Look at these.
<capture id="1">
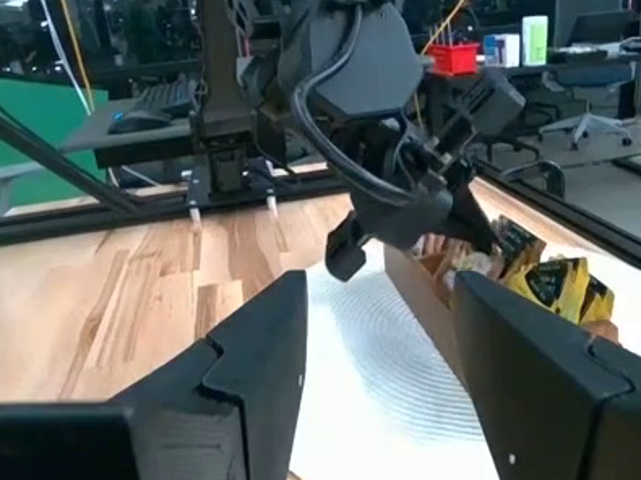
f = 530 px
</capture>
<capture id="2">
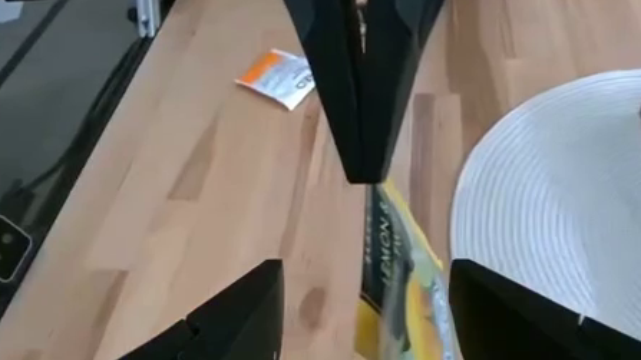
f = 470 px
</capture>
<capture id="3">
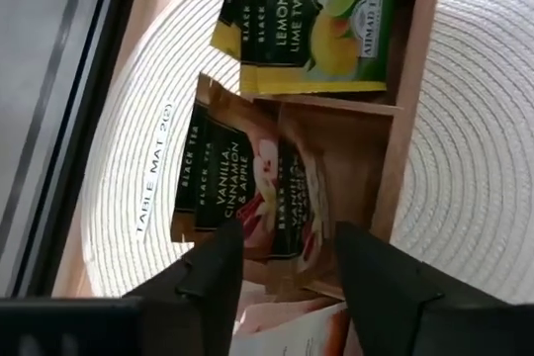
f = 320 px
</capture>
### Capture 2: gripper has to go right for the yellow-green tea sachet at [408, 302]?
Yes.

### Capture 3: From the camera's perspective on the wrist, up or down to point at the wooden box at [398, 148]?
up

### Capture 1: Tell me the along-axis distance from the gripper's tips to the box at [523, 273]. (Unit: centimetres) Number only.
22.6

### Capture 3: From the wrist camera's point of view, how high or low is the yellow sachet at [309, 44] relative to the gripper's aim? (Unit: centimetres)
6.4 up

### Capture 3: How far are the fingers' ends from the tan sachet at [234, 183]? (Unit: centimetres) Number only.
3.4

